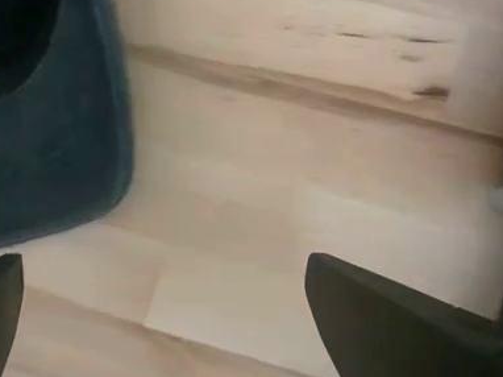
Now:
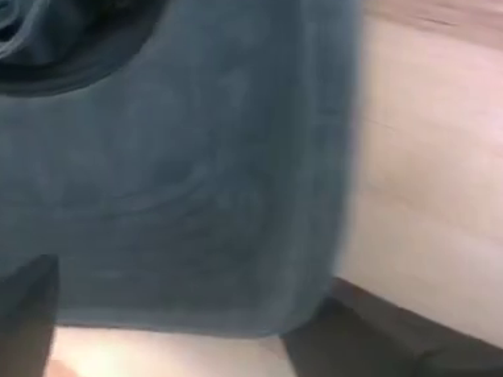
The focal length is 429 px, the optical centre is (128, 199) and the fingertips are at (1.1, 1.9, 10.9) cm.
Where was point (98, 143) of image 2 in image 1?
out of view
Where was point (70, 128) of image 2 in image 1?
out of view
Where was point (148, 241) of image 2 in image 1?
[38, 183]
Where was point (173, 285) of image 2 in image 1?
[56, 202]
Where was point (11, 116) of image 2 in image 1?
out of view
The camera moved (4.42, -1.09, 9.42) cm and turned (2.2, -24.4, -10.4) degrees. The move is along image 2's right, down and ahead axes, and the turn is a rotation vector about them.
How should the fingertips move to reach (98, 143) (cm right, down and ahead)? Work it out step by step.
In image 1: out of view, so can't triangulate
Depth: about 12.8 cm
Right of the camera = (x - centre x) * depth / focal length = (98 - 128) * 12.8 / 429 = -0.9 cm
Down from the camera = (y - centre y) * depth / focal length = (143 - 199) * 12.8 / 429 = -1.7 cm
Offset = (right, down, depth) - fingertips = (-0.9, -1.7, 12.8) - (1.1, 1.9, 10.9) = (-2.0, -3.6, 1.9) cm
Between the fingers? no
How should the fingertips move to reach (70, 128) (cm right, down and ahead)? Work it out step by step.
In image 1: out of view, so can't triangulate
Depth: about 13.1 cm
Right of the camera = (x - centre x) * depth / focal length = (70 - 128) * 13.1 / 429 = -1.8 cm
Down from the camera = (y - centre y) * depth / focal length = (128 - 199) * 13.1 / 429 = -2.2 cm
Offset = (right, down, depth) - fingertips = (-1.8, -2.2, 13.1) - (1.1, 1.9, 10.9) = (-2.9, -4.1, 2.2) cm
Between the fingers? no
